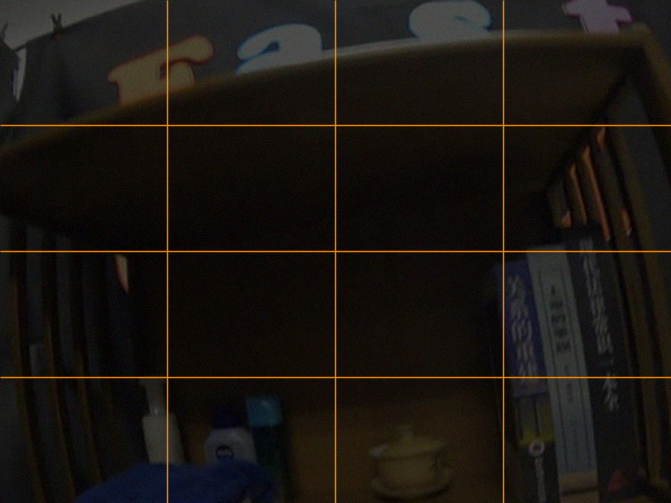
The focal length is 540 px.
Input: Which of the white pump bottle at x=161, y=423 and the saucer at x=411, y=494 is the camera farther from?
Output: white pump bottle
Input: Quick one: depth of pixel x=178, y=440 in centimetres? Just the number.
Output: 61.9
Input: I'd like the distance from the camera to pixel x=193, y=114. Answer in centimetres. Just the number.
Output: 43.1
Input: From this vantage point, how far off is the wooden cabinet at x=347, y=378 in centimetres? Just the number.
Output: 65.6
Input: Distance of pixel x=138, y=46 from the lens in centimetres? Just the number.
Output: 128.0
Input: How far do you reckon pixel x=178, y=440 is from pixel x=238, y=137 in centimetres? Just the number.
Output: 42.4
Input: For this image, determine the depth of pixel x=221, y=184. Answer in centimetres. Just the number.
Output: 57.6
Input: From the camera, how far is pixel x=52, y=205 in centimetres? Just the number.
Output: 54.3
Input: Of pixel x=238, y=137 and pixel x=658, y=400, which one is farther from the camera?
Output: pixel x=238, y=137
